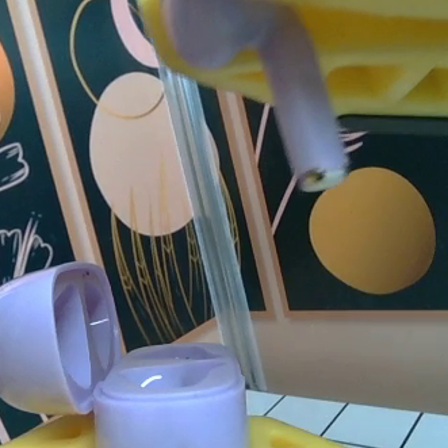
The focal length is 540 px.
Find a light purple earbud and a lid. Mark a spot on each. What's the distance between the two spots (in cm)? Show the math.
Light purple earbud: pixel (210, 23), depth ≈ 5.8 cm
Lid: pixel (48, 328), depth ≈ 7.1 cm
Gap in the image plane ≈ 4.0 cm
Depth gap = 7.1 − 5.8 = 1.3 cm
Total distance = √(gap in the image plane² + depth gap²) = √(4.0² + 1.3²) = 4.2 cm
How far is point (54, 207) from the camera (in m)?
0.690
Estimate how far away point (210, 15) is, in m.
0.057
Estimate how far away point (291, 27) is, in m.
0.061
